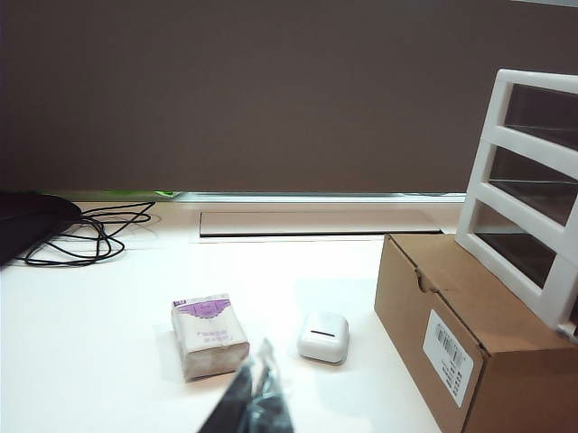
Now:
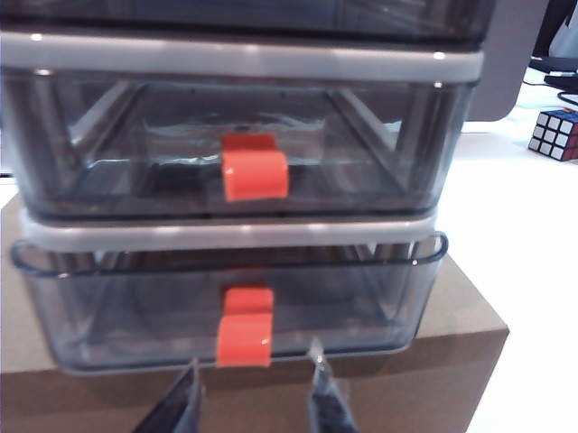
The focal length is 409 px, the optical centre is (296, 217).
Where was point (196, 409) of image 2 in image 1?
on the gripper
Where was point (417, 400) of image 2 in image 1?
out of view
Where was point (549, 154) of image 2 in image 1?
out of view
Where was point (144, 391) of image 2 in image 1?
out of view
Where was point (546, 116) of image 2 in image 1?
out of view
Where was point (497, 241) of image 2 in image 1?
out of view
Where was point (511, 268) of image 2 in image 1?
out of view
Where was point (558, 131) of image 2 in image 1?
out of view
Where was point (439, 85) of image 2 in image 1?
out of view
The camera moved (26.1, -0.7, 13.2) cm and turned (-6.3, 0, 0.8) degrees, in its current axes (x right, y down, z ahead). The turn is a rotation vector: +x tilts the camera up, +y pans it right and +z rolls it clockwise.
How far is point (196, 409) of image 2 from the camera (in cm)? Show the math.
Same point in image 1: it moves with the camera, so can't triangulate
Depth by eye ≈ 9.0 cm
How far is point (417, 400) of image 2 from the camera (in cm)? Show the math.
Same point in image 1: out of view, so can't triangulate
Depth by eye ≈ 18.5 cm
